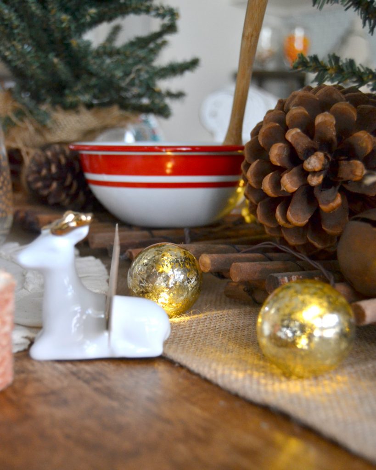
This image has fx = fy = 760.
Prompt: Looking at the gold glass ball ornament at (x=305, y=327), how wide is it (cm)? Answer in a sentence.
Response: The true width of the gold glass ball ornament at (x=305, y=327) is 5.1 cm.

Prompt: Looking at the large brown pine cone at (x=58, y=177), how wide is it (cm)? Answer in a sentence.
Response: The true width of the large brown pine cone at (x=58, y=177) is 7.1 cm.

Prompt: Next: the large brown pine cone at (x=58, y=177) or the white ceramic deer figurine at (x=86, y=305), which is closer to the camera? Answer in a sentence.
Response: Of the white ceramic deer figurine at (x=86, y=305) and the large brown pine cone at (x=58, y=177), the one nearer the lens is the white ceramic deer figurine.

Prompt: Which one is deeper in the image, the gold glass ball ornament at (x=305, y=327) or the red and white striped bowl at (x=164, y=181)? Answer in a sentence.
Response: For the red and white striped bowl at (x=164, y=181) versus the gold glass ball ornament at (x=305, y=327), the deeper object is the red and white striped bowl.

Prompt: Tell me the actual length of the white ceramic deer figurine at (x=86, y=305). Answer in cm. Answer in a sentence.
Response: A ruler laid along the white ceramic deer figurine at (x=86, y=305) would read about 8.3 cm.

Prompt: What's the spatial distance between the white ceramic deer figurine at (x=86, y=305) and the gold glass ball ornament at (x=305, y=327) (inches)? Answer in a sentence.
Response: The 3D distance between the white ceramic deer figurine at (x=86, y=305) and the gold glass ball ornament at (x=305, y=327) comes to 4.7 in.

